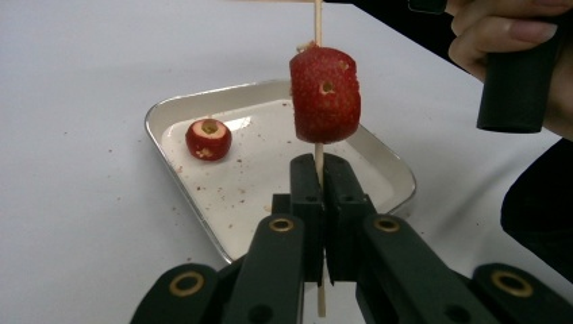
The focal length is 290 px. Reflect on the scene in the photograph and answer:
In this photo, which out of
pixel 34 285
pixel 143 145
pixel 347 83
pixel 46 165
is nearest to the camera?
pixel 347 83

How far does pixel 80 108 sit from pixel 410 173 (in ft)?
0.79

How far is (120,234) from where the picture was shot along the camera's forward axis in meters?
0.15

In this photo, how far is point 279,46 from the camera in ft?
1.18

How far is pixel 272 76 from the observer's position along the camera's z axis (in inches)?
11.91

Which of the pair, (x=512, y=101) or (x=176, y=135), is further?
(x=176, y=135)

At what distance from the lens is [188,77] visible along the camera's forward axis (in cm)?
26.5

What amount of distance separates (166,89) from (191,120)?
48 millimetres

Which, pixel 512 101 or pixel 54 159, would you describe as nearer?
pixel 512 101

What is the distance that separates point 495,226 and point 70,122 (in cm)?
31.3

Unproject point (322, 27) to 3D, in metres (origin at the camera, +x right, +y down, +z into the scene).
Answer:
(0.057, -0.208, 0.452)

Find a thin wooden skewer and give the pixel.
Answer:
(318, 20)

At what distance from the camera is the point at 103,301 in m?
0.13

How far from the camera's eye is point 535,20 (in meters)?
0.12

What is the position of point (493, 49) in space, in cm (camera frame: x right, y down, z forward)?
(9.1, -4.9, 12.7)

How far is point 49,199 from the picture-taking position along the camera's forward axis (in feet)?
0.51

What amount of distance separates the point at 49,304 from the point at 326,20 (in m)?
0.49

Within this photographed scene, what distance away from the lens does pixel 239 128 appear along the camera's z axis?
226mm

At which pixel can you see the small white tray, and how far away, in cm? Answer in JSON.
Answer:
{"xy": [388, 172], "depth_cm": 22.3}
